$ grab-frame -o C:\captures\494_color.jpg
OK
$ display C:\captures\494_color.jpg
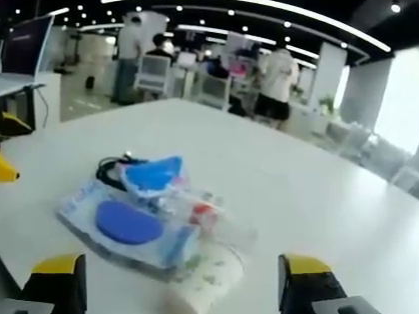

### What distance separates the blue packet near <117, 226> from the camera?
Approximately 0.278 m.

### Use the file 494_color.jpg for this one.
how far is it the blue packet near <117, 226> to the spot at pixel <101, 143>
About 0.328 m.

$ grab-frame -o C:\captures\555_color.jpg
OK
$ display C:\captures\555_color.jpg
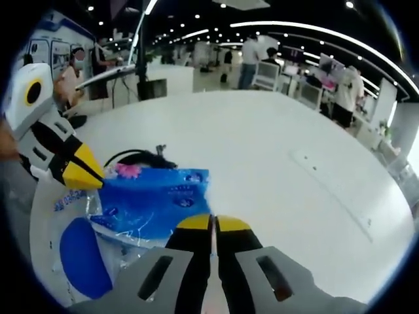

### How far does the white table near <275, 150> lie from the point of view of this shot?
0.265 m, roughly.

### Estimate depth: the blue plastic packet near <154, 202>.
The depth is 0.123 m.

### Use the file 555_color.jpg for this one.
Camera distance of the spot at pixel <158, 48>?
That's 3.442 m.

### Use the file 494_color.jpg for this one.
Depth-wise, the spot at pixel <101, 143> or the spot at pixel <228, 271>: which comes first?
The spot at pixel <228, 271> is nearer the lens.

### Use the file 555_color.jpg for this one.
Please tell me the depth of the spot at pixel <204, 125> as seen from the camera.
Estimated at 0.321 m.

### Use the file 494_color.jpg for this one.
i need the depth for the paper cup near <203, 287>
It's 0.185 m away.

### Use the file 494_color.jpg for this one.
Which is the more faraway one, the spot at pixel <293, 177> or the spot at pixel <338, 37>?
Farther: the spot at pixel <338, 37>

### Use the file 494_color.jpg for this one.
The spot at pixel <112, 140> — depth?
It's about 0.559 m away.

